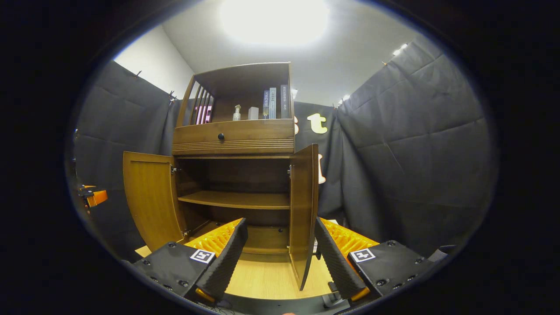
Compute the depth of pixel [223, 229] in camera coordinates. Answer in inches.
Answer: 4.5 in.
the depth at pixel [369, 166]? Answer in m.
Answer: 0.872 m.
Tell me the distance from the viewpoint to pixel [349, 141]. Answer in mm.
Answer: 1192 mm.
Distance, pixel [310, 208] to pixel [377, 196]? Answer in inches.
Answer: 32.9 in.
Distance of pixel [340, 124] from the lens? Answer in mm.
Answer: 1338 mm.
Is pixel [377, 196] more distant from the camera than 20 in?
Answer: Yep.
